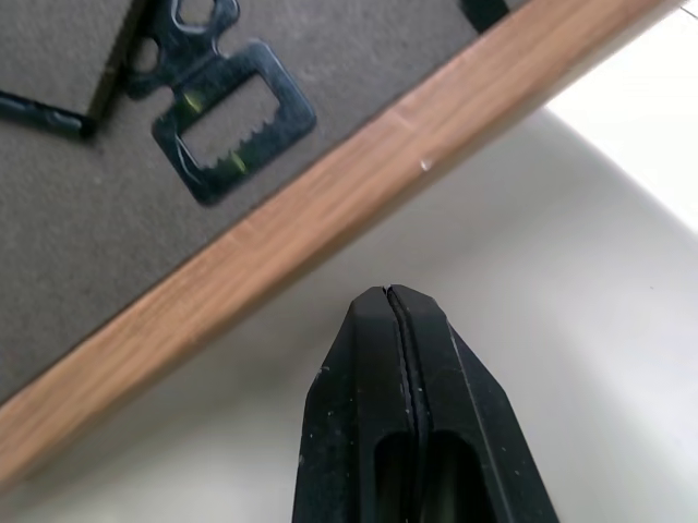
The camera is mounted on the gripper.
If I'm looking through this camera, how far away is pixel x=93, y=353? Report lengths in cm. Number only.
8.5
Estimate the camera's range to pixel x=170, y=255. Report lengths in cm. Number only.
8.7
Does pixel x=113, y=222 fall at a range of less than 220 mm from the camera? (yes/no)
yes
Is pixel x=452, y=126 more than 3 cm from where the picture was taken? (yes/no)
yes
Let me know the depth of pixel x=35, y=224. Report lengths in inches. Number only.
3.8
